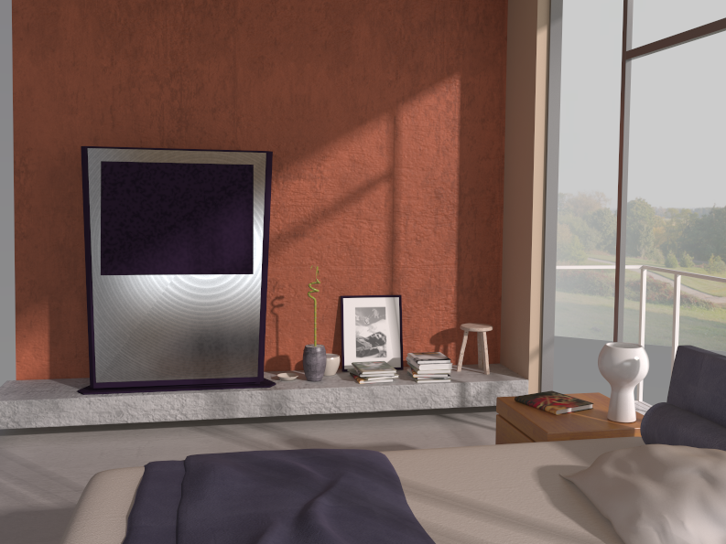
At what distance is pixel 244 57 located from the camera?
574cm

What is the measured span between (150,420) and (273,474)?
2.66 meters

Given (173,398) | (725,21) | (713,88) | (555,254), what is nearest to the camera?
(725,21)

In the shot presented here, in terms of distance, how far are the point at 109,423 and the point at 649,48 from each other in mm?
3953

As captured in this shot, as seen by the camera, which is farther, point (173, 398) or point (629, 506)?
point (173, 398)

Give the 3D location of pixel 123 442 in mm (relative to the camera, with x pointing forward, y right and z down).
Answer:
(5193, -1497, 1062)

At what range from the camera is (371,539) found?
2312mm

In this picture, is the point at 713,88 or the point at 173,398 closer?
the point at 173,398

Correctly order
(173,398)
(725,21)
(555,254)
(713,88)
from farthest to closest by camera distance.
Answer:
(713,88), (555,254), (173,398), (725,21)

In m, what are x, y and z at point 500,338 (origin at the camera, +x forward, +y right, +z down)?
(6.30, 1.07, 0.52)

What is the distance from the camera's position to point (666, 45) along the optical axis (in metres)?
4.19

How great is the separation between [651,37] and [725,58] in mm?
1958

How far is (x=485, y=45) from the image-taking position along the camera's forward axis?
606 centimetres

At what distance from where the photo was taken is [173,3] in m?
5.62

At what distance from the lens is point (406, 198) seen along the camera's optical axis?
239 inches

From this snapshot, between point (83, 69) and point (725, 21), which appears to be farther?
point (83, 69)

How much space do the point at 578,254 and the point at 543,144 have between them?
1744 cm

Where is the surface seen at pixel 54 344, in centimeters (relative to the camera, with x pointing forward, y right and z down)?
(569, -211, 49)

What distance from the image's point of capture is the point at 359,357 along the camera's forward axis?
19.7 feet

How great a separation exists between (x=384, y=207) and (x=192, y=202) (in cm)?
144

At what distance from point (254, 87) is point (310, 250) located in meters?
1.24

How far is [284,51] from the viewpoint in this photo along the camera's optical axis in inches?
228

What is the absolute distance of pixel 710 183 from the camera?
20578 millimetres
